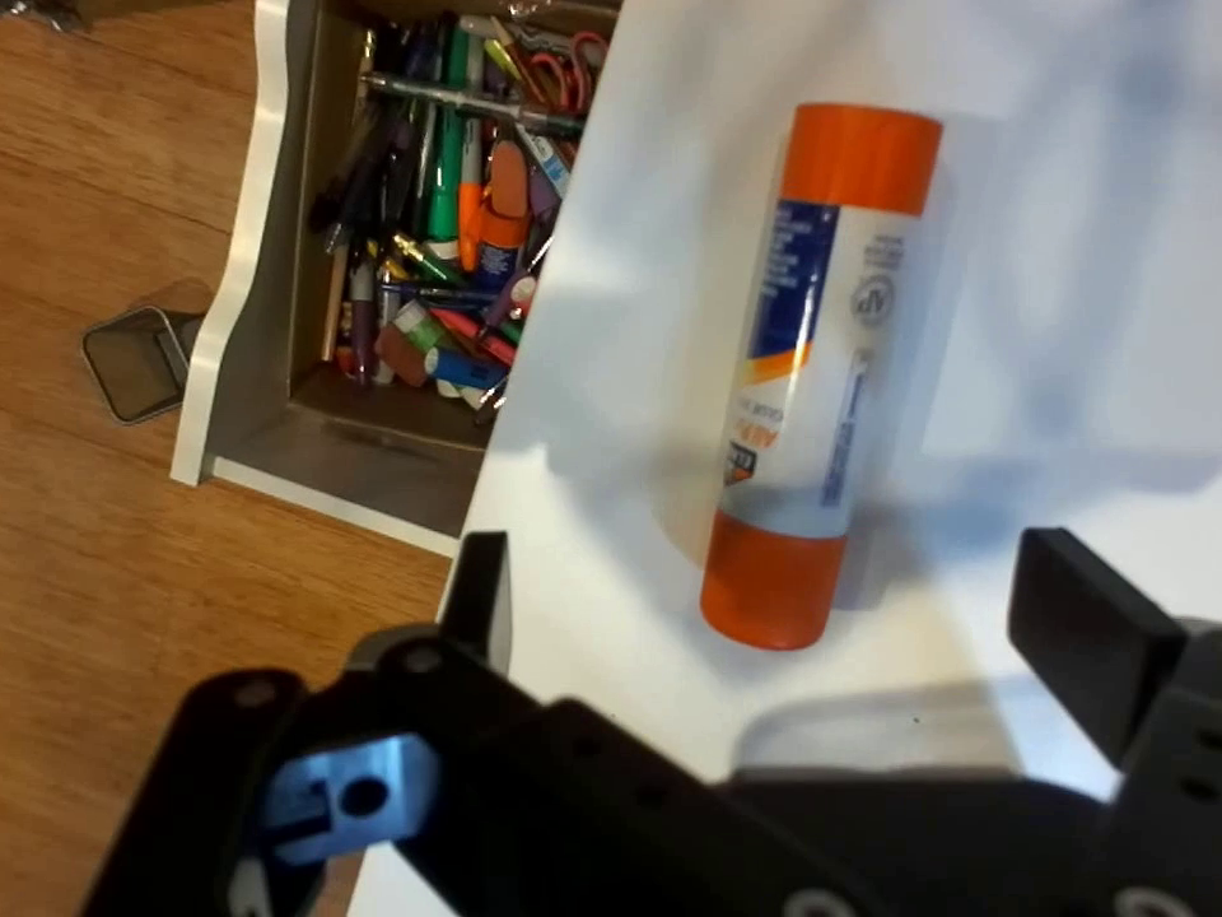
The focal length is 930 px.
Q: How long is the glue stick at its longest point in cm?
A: 10.8
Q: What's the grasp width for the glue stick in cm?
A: 2.7
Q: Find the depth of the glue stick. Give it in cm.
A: 18.3
